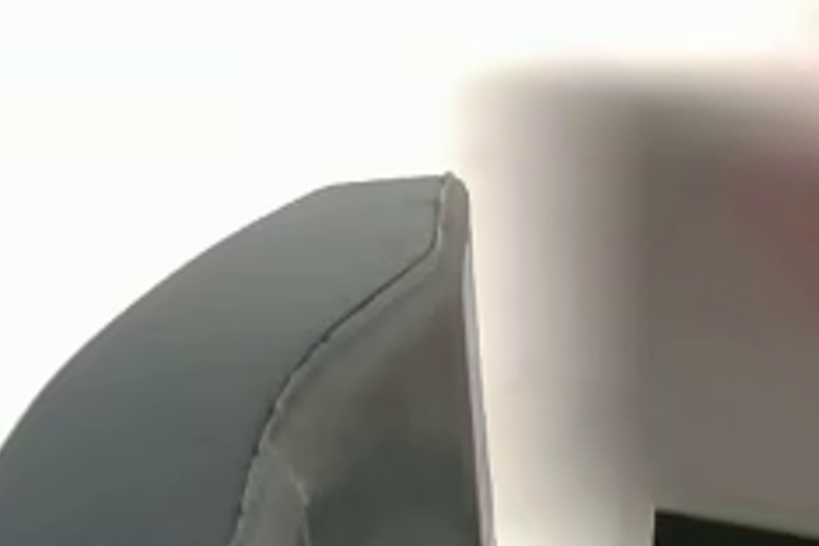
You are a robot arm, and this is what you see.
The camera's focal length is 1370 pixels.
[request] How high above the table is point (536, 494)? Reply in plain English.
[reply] Measured up from the table, point (536, 494) is at 0 mm.
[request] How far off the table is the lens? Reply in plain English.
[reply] The camera is 165 mm above the table.
